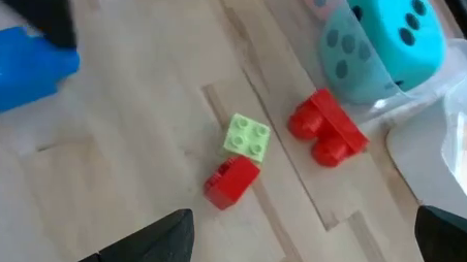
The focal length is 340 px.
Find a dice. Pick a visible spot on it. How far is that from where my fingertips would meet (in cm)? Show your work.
Where the fingertips would meet: at (315, 226), depth ~ 10.9 cm
Dice: at (369, 69), depth ~ 26.2 cm
Ahead = object depth - fingertip depth = 26.2 - 10.9 = 15.3 cm
Right of the fingertips ~ 5.7 cm
Down from the fingertips ~ -9.7 cm
Total distance = sqrt(ahead**2 + right**2 + down**2) = sqrt(15.3**2 + 5.7**2 + (-9.7)**2) = 19.0 cm
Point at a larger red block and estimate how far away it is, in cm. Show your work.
Location: (320, 121)
Opposite edges: (303, 103), (347, 157)
Size in the image = sqrt((347 - 303)**2 + (157 - 103)**2) = 70 px
Physical size ~ 5.9 cm
Distance from the camera = focal length * physical size / size in the image = 340 * 5.9 / 70 = 28.7 cm
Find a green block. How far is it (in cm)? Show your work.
Location: (247, 136)
Opposite edges: (227, 130), (266, 145)
Size in the image = sqrt((266 - 227)**2 + (145 - 130)**2) = 42 px
Physical size ~ 3.2 cm
Distance from the camera = focal length * physical size / size in the image = 340 * 3.2 / 42 = 25.9 cm
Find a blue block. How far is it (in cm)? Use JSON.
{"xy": [12, 66], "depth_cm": 19.0}
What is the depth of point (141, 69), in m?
0.256
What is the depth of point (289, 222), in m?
0.276
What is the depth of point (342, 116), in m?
0.292
